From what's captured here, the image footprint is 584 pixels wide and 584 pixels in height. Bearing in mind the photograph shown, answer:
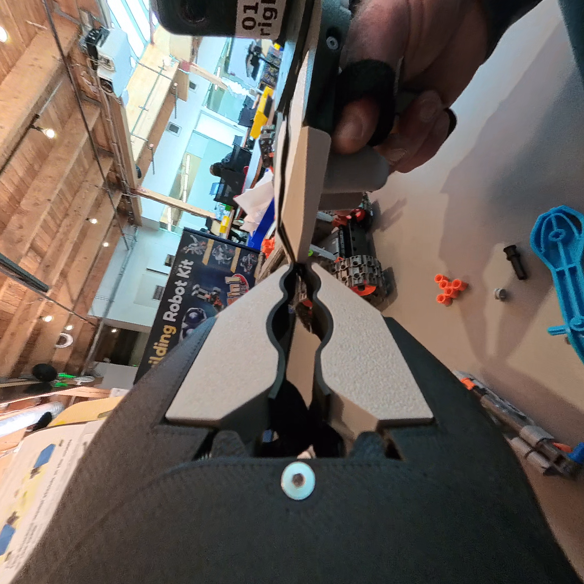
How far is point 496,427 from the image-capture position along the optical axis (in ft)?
0.20

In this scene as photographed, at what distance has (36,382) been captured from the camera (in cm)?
457.4

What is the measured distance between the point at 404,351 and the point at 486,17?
202mm

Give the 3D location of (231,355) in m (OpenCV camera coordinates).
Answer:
(-0.018, 0.019, 0.080)

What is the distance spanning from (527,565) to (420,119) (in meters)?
0.19

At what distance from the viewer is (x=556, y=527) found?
0.408 ft

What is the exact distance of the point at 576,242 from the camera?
14.4 centimetres

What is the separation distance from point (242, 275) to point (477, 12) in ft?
1.32

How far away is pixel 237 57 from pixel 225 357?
5959 millimetres

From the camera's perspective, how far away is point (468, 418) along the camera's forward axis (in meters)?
0.06

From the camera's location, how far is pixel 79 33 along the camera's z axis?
3.71 m

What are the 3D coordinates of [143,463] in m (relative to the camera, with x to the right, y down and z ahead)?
(-0.030, 0.035, 0.056)

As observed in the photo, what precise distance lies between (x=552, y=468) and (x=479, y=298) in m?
0.10

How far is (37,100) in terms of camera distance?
10.688 ft

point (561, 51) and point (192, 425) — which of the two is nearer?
point (192, 425)

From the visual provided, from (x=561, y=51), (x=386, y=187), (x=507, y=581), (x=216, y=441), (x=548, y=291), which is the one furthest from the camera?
(x=386, y=187)

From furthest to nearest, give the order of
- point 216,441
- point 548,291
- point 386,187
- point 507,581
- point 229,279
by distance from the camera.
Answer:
point 229,279 → point 386,187 → point 548,291 → point 216,441 → point 507,581

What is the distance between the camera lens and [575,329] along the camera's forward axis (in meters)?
0.13

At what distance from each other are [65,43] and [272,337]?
5.49m

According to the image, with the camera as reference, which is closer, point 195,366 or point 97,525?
point 97,525

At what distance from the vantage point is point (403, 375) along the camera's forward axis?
0.07 metres

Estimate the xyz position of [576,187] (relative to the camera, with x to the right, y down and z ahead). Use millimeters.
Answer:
(168, -62, 155)

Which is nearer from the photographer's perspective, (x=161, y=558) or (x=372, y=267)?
(x=161, y=558)
